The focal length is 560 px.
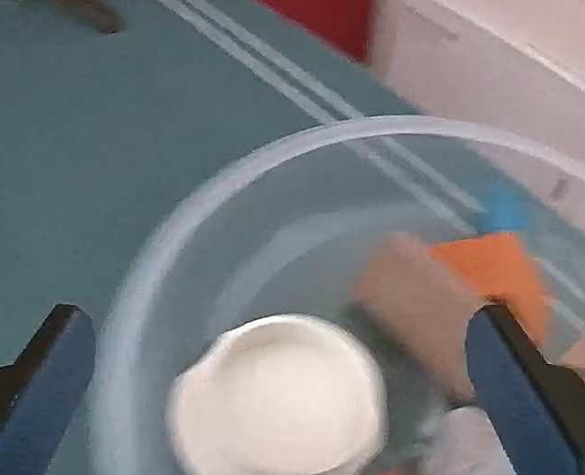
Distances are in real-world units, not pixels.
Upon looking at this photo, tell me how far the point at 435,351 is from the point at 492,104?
74.4 cm

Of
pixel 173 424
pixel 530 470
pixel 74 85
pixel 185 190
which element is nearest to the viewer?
pixel 530 470

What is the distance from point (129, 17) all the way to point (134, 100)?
8.4 cm

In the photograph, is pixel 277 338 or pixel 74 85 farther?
pixel 74 85

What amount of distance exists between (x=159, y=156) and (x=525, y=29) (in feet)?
2.207

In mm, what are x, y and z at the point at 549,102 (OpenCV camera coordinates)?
(375, -186, 736)

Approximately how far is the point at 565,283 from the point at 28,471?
0.693 ft

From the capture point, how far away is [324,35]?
0.869 metres

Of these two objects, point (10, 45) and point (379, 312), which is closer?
point (379, 312)

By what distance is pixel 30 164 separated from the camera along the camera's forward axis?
0.231m

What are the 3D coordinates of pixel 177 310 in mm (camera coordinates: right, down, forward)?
(-35, 23, 171)

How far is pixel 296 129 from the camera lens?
26.0 cm

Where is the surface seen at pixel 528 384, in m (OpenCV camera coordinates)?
(0.039, 0.025, 0.086)

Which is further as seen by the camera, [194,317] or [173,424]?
[194,317]

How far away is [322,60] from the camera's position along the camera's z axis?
0.977 ft

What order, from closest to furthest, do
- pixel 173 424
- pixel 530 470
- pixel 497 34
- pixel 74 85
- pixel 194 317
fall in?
pixel 530 470
pixel 173 424
pixel 194 317
pixel 74 85
pixel 497 34

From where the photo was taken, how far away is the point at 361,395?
0.155 meters

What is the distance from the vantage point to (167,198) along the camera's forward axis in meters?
0.227

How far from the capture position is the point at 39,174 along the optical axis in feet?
0.747

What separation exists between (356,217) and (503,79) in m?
0.672

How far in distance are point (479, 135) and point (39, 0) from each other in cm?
28.5

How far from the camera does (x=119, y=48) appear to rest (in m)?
0.290

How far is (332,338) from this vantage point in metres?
0.166
